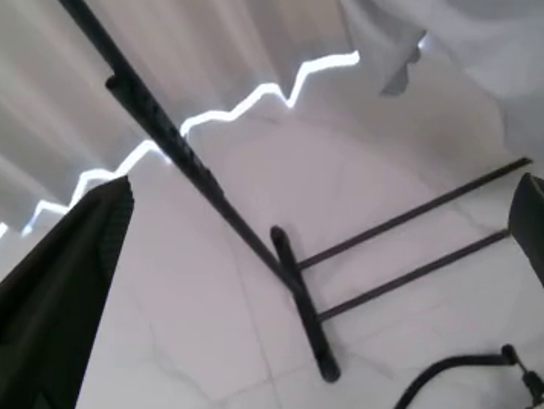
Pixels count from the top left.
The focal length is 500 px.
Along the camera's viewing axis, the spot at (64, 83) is 52.8 in out.
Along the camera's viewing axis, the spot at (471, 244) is 44.1 in out.
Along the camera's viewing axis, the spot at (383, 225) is 47.9 in out.
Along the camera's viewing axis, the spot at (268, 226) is 52.5 in out.
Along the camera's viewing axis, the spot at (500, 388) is 37.8 in out.
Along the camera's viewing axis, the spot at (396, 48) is 30.5 in out.
